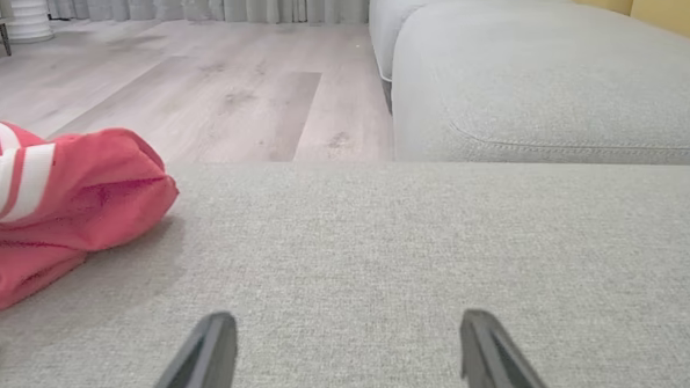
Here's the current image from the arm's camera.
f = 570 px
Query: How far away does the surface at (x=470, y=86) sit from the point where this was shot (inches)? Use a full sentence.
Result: In camera coordinates, the surface at (x=470, y=86) has a depth of 30.4 in.
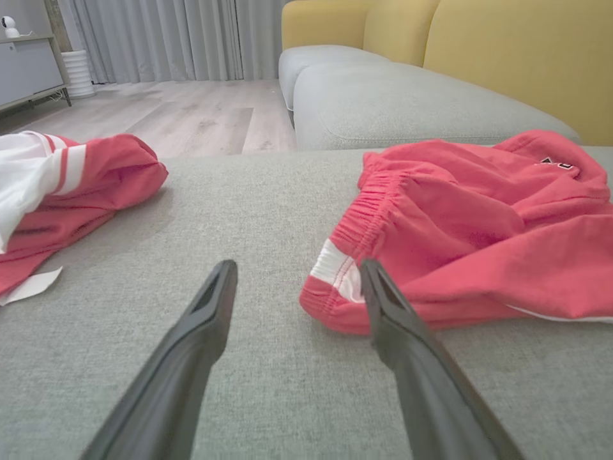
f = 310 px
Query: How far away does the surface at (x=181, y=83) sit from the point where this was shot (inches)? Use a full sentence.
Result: In camera coordinates, the surface at (x=181, y=83) has a depth of 125.7 in.
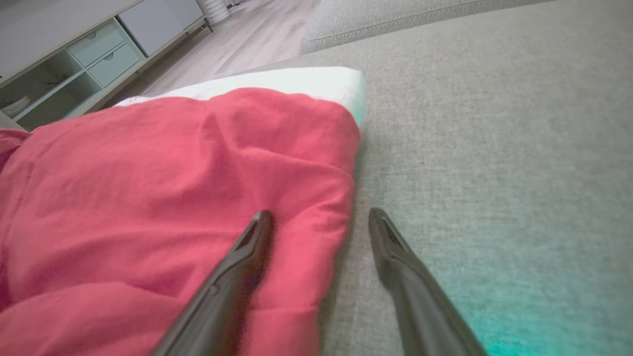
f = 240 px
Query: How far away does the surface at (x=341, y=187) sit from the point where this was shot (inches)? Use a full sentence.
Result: In camera coordinates, the surface at (x=341, y=187) has a depth of 3.8 in.
